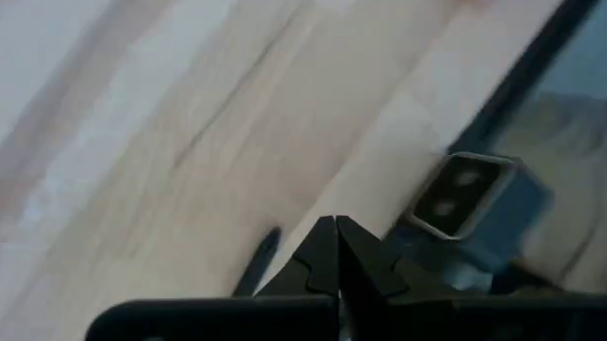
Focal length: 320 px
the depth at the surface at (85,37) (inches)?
6.1 in
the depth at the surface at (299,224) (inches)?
7.0 in
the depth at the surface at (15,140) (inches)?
6.2 in
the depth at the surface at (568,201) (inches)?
8.7 in
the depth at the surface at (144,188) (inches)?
6.6 in
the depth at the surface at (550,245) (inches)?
9.0 in
